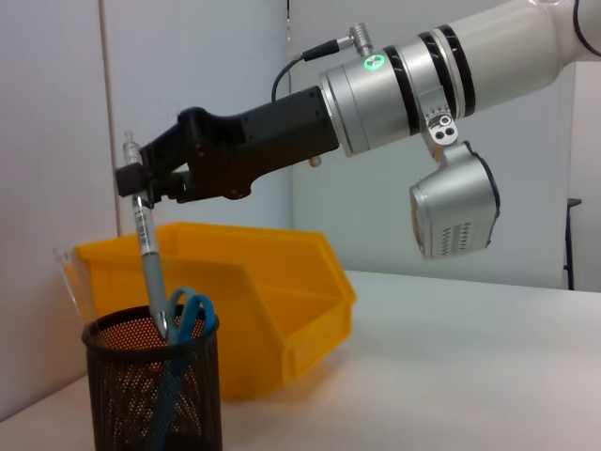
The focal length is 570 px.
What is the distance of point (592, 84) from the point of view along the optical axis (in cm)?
236.0

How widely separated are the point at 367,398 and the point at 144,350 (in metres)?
0.225

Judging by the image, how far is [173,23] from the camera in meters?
0.617

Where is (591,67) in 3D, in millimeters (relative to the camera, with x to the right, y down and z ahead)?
(1211, -657, 2355)

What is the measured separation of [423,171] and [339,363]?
38.8cm

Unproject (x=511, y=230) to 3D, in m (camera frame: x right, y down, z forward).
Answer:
(0.302, 0.004, 0.802)

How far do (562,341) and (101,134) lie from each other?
1.642ft

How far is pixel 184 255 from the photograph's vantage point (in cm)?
62.8

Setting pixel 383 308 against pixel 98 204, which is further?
pixel 383 308

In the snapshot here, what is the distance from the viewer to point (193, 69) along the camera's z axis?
0.657 meters

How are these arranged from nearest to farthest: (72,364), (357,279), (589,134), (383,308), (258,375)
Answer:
1. (258,375)
2. (72,364)
3. (383,308)
4. (357,279)
5. (589,134)

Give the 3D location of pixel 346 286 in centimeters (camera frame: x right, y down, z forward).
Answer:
(5.0, 5.6, 55.0)

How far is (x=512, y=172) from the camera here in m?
0.788

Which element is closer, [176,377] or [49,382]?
[176,377]

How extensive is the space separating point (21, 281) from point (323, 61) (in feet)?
1.834

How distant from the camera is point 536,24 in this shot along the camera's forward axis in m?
0.312

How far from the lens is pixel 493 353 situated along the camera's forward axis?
1.849 feet

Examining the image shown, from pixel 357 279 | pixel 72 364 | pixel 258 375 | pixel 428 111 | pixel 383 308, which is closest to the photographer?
pixel 428 111

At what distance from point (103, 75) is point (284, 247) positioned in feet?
0.765

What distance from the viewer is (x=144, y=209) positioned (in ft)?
1.205

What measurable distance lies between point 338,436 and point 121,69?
1.266 feet

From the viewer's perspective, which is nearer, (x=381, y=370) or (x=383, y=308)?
(x=381, y=370)

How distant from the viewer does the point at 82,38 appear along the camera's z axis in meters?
0.507
